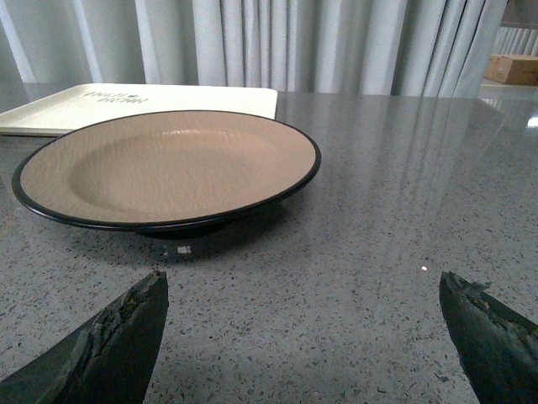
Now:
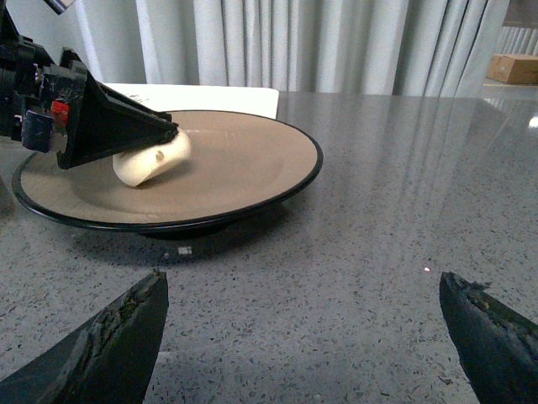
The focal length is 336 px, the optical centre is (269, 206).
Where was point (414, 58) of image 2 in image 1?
[412, 58]
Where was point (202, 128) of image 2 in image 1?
[200, 128]
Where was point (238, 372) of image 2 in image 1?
[236, 370]
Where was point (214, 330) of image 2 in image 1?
[213, 328]
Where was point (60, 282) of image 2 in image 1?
[60, 281]
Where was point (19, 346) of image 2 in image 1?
[20, 344]
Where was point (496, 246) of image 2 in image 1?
[493, 245]
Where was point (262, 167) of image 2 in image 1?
[261, 166]
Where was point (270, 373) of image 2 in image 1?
[268, 370]
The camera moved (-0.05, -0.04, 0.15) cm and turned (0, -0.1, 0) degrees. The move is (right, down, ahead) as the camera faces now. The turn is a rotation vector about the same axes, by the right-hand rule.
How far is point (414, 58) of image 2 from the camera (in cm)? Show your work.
Match in image 1: (412, 58)
Lens distortion: small
Without the rotation = (412, 58) rotated by (0, 0.1, 0) degrees = (413, 58)
Shift in x = 413 − 414 = -1 px, too small to triangulate
Estimated depth ≈ 66.1 cm
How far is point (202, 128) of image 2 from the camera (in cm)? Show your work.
Match in image 1: (200, 128)
Lens distortion: small
Without the rotation = (200, 128) rotated by (0, 0.1, 0) degrees = (201, 128)
Shift in x = 201 − 202 = -1 px, too small to triangulate
Estimated depth ≈ 34.4 cm
